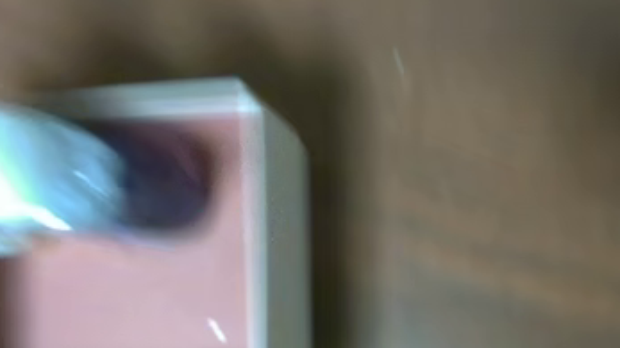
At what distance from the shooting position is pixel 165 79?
1.183 feet

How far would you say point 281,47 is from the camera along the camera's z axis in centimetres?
34.8

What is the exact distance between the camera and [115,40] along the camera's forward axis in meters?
0.373

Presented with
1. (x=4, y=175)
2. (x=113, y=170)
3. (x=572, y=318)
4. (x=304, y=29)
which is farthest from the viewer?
(x=304, y=29)

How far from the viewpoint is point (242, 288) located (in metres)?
0.326

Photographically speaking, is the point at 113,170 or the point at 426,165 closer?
the point at 113,170

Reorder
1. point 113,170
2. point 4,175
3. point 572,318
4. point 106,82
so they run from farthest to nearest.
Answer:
point 106,82, point 572,318, point 113,170, point 4,175

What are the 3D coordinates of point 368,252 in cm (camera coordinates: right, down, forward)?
(3.3, 4.3, 31.5)

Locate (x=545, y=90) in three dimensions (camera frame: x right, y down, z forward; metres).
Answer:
(0.130, -0.047, 0.309)

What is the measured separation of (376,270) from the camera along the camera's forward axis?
313 mm

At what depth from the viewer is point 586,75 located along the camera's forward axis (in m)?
0.305

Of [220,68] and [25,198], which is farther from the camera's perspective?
[220,68]

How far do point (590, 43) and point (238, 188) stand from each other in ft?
0.697

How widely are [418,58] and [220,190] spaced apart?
0.442 feet

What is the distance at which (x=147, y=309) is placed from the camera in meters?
0.337

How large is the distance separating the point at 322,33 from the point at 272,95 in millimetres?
46

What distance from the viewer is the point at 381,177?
0.321 meters

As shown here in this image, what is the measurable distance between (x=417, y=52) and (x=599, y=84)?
0.336 ft

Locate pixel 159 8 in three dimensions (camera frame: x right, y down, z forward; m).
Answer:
(-0.087, -0.098, 0.370)

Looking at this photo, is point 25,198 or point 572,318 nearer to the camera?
point 25,198

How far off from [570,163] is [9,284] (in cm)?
32.5

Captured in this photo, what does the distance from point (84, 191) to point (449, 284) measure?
18.0cm

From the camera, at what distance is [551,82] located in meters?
0.309
